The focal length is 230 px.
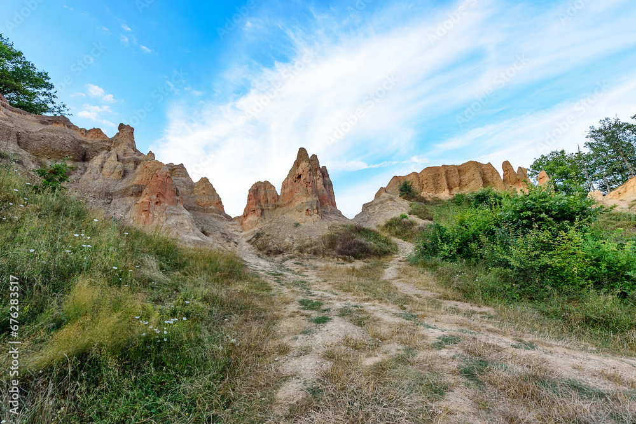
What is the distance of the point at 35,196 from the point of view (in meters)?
4.62

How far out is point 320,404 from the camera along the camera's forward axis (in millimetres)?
1944

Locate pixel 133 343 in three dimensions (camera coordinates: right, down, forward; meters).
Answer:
(-1.86, 1.32, 2.34)

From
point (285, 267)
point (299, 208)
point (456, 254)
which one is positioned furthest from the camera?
point (299, 208)

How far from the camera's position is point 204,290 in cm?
454

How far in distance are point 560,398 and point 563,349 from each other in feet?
5.51

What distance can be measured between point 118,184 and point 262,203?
12.2m

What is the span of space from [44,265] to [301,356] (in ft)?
11.5

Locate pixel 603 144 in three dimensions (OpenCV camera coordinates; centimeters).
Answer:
(3355, -793, 2739)

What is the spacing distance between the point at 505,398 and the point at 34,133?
25.1 meters

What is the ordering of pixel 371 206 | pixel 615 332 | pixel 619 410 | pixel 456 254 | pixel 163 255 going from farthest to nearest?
pixel 371 206, pixel 456 254, pixel 163 255, pixel 615 332, pixel 619 410

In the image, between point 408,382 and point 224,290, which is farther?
point 224,290

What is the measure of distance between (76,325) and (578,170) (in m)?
33.6

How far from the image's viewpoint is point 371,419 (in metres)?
1.76

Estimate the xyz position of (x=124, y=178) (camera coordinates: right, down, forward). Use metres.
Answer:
(-14.74, -2.53, 17.78)

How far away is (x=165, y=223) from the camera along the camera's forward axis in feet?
49.9

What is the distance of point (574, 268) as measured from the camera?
464cm

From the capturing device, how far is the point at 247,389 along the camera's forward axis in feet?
7.14

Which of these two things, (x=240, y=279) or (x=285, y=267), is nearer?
(x=240, y=279)

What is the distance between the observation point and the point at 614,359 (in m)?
2.72

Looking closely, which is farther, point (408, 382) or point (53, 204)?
point (53, 204)

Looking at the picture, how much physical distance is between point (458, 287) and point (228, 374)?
19.1 feet

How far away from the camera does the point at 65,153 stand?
17.0 metres
